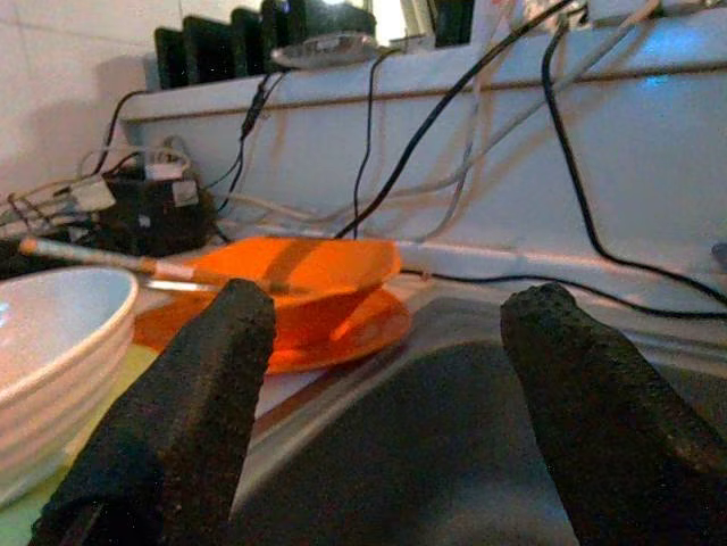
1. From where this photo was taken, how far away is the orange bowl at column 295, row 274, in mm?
Roughly 432 millimetres.
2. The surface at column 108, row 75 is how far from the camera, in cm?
Depth: 75.4 centimetres.
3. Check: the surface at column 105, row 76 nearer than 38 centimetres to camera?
no
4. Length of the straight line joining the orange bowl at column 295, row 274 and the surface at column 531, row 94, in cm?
Looks like 26.1 centimetres.
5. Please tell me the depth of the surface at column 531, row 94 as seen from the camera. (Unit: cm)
38.7 centimetres, roughly.
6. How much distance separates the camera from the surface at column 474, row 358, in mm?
About 363 millimetres.
